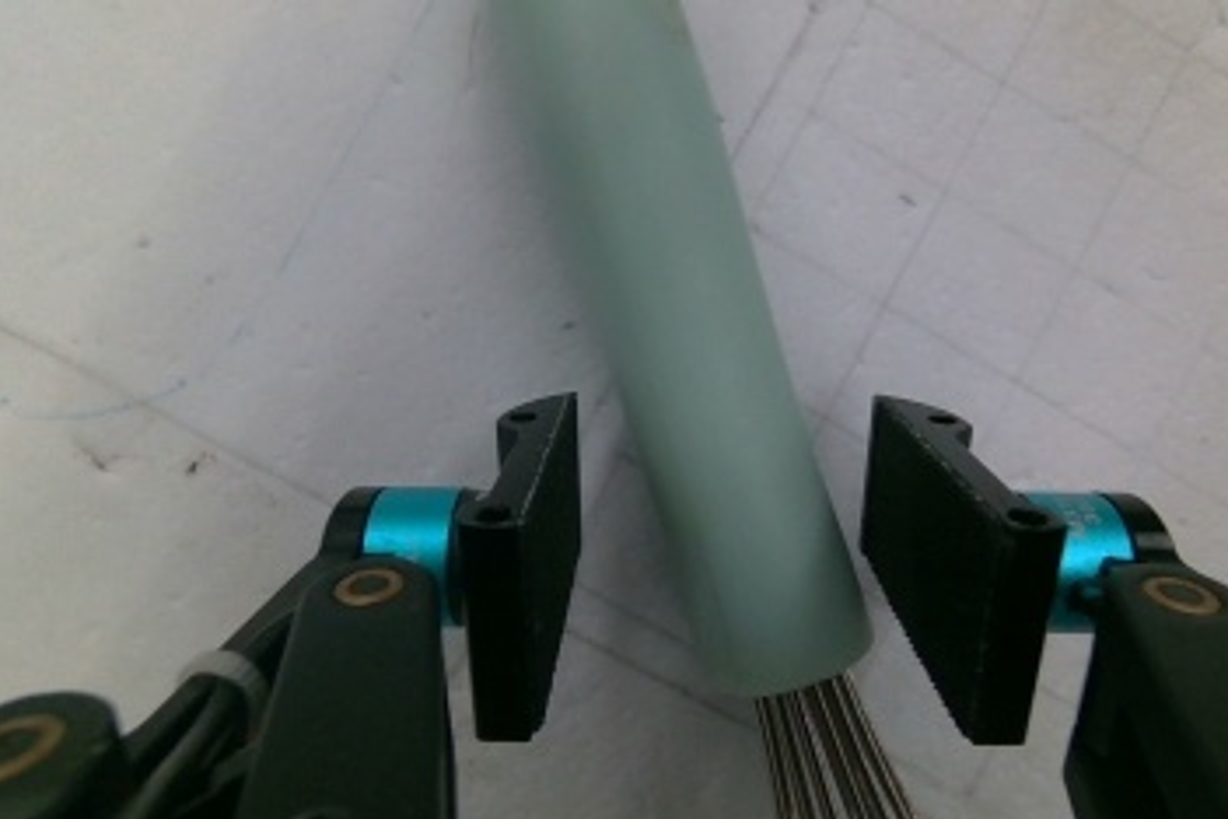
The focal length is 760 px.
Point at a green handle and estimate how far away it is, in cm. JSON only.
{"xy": [697, 383], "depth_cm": 9.6}
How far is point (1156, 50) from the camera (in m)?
0.118
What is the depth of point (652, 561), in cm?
11.4
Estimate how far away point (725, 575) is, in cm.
9.7
